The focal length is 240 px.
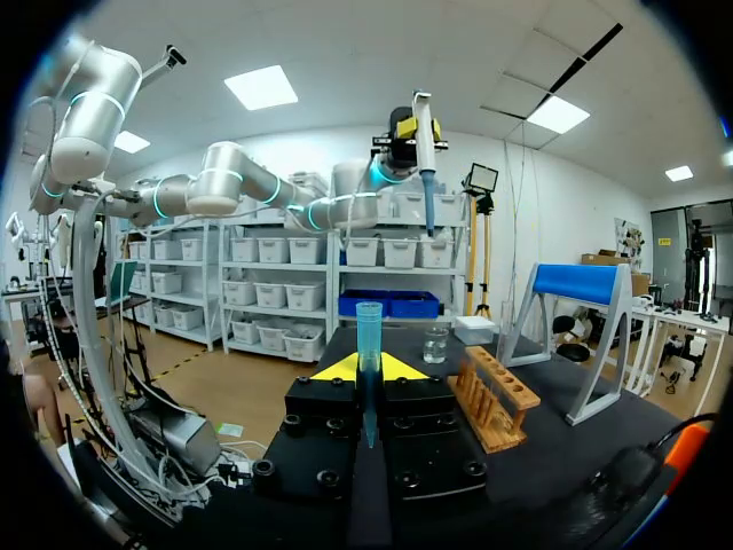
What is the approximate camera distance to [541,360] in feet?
1.65

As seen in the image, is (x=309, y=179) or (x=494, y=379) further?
(x=309, y=179)

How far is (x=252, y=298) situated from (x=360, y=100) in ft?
7.56

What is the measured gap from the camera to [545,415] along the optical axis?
0.924 ft

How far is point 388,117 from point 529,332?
3098 mm

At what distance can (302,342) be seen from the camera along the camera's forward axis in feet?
6.36

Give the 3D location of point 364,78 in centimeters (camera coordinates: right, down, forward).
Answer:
(-6.1, -172.2, 171.2)

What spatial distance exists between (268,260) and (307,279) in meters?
0.52

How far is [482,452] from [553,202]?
342.0 centimetres

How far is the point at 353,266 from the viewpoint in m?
2.03

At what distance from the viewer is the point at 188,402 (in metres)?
1.13

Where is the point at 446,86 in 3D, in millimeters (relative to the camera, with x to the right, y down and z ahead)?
(699, -1694, 1719)

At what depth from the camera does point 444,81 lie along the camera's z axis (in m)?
1.66

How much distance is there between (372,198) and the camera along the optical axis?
56.5 cm

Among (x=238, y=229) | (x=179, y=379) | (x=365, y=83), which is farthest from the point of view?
(x=238, y=229)

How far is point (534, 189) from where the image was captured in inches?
98.47

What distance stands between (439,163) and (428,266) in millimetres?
1343

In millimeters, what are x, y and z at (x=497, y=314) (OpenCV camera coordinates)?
(1471, 550, 2511)

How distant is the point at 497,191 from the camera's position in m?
2.51

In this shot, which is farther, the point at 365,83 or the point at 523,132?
the point at 523,132

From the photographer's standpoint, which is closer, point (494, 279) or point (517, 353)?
point (517, 353)

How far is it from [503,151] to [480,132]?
0.40 m

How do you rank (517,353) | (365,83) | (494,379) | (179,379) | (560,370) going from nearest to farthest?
(494,379)
(560,370)
(517,353)
(179,379)
(365,83)
